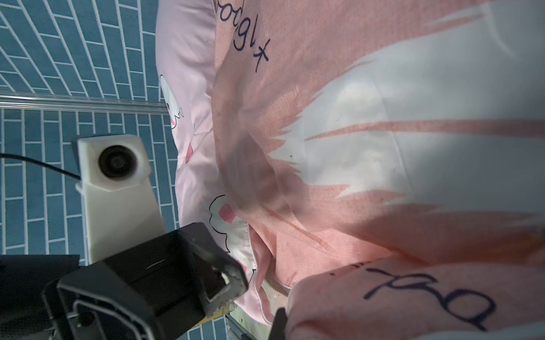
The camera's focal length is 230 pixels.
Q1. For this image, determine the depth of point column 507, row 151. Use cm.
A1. Looking through the camera, point column 507, row 151 is about 7.8 centimetres away.

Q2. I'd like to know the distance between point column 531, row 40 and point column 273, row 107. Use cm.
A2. The segment joining point column 531, row 40 and point column 273, row 107 has a length of 12.5 centimetres.

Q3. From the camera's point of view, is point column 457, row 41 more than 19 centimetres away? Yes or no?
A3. No.

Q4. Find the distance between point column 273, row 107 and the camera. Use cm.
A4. From the look of it, point column 273, row 107 is 16.6 centimetres from the camera.

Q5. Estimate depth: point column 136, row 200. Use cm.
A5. Point column 136, row 200 is at a depth of 15.7 centimetres.

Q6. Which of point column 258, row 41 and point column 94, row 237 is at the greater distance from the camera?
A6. Between point column 94, row 237 and point column 258, row 41, the one that lies farther from the camera is point column 258, row 41.

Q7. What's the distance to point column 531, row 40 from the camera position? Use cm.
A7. The estimated depth of point column 531, row 40 from the camera is 6.9 centimetres.

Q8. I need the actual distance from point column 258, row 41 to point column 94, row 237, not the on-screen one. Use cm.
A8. The distance separating point column 258, row 41 and point column 94, row 237 is roughly 17.3 centimetres.

